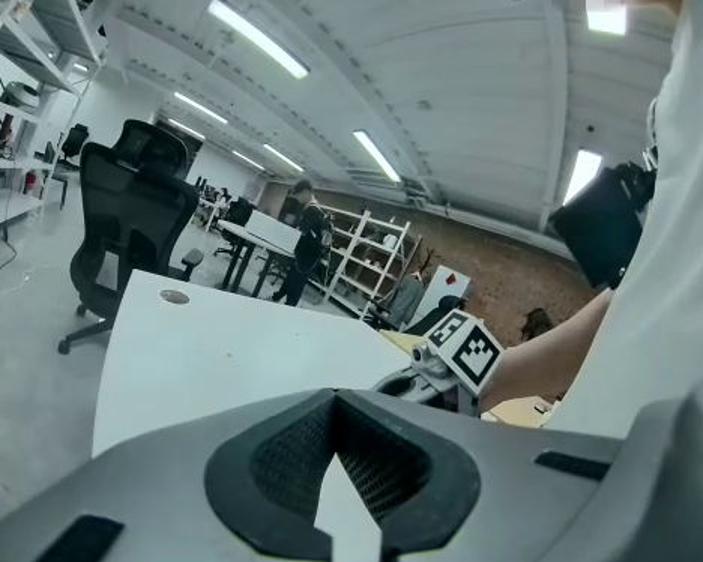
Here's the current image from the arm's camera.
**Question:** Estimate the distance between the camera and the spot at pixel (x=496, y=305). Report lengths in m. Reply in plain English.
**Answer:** Around 3.36 metres.

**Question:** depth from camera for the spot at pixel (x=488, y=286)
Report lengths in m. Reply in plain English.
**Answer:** It's roughly 3.50 metres from the lens.

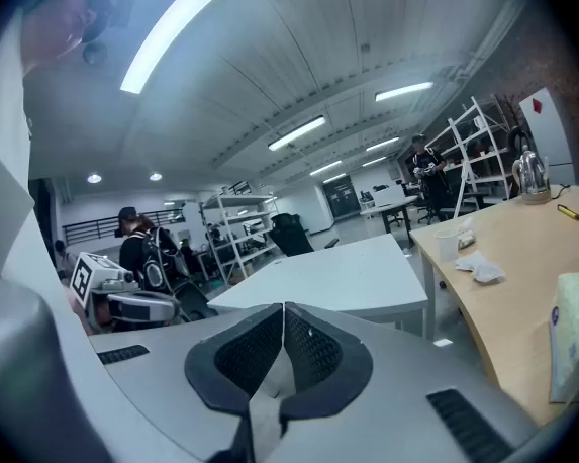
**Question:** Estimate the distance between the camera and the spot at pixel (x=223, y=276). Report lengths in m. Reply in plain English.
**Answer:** Around 2.82 metres.

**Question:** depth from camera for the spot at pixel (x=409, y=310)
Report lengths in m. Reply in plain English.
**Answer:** It's roughly 0.25 metres from the lens.

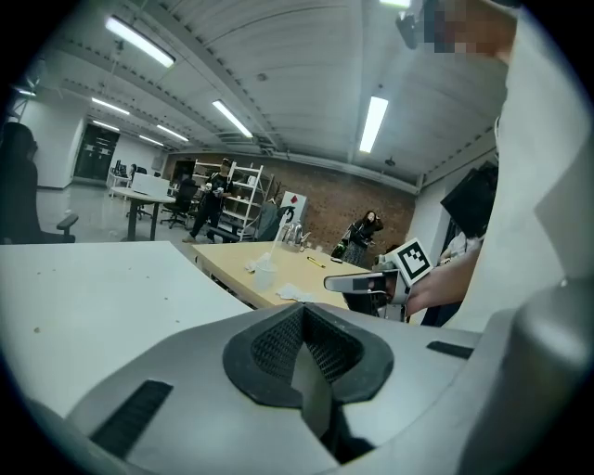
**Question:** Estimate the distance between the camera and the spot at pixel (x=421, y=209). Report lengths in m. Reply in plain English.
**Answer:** Around 2.60 metres.

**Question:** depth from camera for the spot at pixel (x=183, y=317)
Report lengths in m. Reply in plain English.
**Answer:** It's roughly 0.20 metres from the lens.

